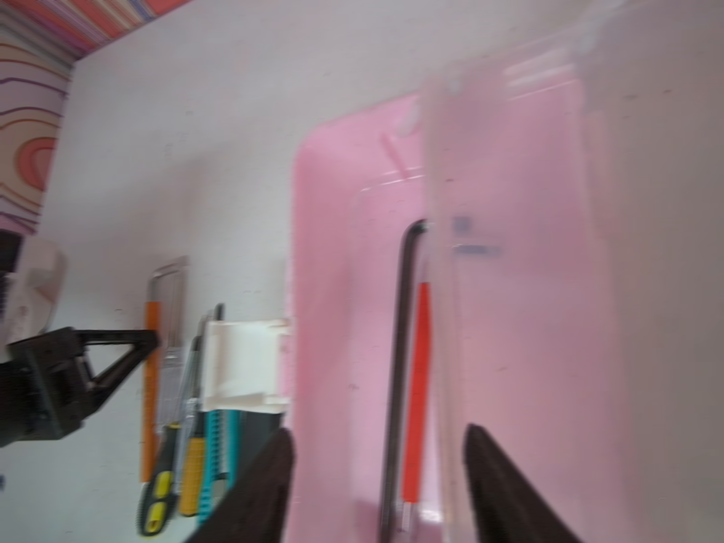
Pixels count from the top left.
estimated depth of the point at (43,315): 42.8 centimeters
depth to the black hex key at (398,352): 20.9 centimeters
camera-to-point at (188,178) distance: 35.6 centimeters
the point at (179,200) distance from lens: 35.7 centimeters
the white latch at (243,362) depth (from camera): 18.8 centimeters
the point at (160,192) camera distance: 37.5 centimeters
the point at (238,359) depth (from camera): 18.9 centimeters
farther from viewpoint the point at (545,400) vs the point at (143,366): the point at (143,366)
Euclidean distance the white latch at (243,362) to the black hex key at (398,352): 9.9 centimeters
